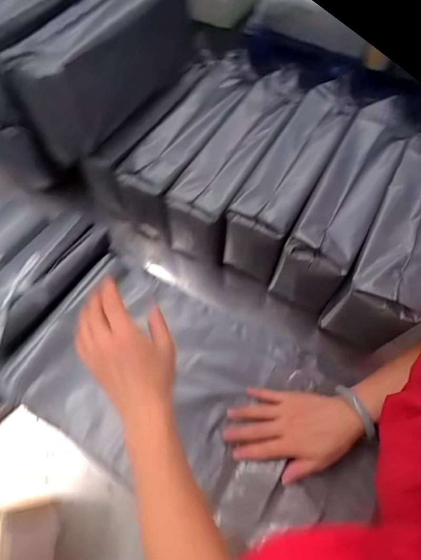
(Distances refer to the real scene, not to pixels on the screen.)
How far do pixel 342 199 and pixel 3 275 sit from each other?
1.653 feet

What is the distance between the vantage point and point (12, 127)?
0.563 metres

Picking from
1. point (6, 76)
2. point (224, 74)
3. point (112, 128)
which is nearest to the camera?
point (6, 76)

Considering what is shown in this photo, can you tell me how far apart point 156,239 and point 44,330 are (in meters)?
0.236

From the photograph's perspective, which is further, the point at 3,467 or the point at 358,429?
the point at 3,467

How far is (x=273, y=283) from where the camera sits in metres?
0.555

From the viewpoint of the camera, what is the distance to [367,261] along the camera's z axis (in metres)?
0.446

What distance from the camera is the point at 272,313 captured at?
0.608 metres

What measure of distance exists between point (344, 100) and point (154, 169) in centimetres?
33.6

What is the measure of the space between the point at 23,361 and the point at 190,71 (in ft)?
1.802

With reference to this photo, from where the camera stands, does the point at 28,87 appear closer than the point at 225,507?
No

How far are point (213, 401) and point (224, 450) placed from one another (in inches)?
2.44

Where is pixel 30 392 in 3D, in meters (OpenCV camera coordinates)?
(-0.240, 0.150, 0.479)

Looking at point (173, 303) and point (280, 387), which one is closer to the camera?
point (280, 387)

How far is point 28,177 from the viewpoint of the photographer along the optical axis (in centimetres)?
65.6

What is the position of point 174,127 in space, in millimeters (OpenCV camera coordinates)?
(-56, -237, 559)

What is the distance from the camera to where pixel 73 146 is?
56.7 centimetres

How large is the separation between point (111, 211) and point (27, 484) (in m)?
0.441

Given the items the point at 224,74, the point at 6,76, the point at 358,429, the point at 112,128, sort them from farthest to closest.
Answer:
the point at 224,74 > the point at 112,128 > the point at 6,76 > the point at 358,429

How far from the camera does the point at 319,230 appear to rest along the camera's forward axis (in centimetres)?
46.4

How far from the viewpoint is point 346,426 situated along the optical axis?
0.419 metres

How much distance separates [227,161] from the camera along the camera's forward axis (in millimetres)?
537

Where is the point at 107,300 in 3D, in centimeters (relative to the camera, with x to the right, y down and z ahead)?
(-10.9, 2.1, 37.8)
